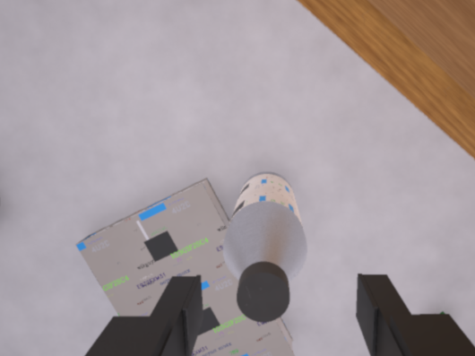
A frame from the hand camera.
nearer to end effector the book vs the bottle: bottle
nearer to end effector pixel 12,16 vs pixel 246,302: pixel 246,302
